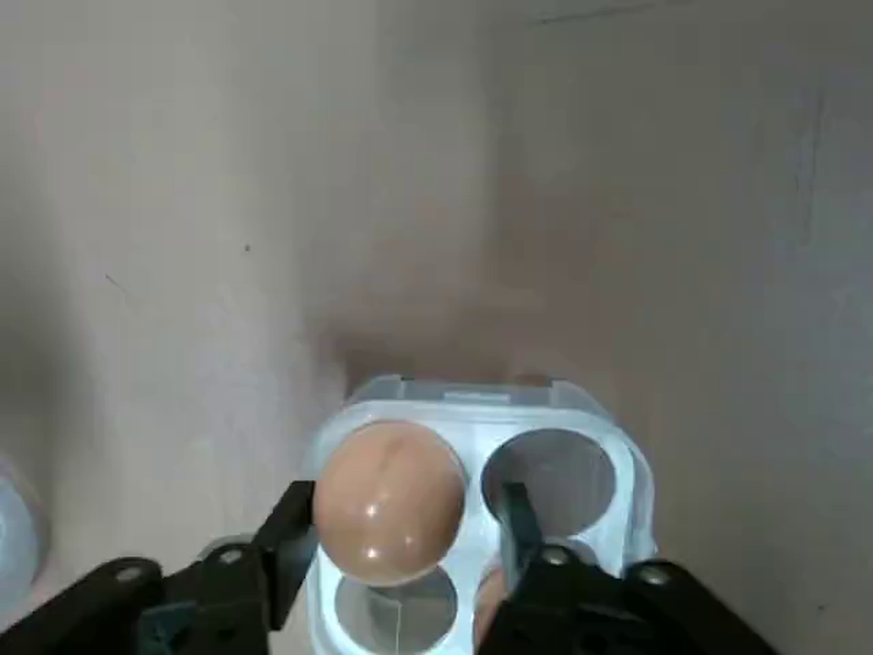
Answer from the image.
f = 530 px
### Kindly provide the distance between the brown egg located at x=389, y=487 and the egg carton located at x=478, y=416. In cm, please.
around 3.3 cm

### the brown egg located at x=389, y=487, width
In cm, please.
around 3.9 cm

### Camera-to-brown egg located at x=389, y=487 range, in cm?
around 13.1 cm

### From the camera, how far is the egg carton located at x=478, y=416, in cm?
around 15.0 cm

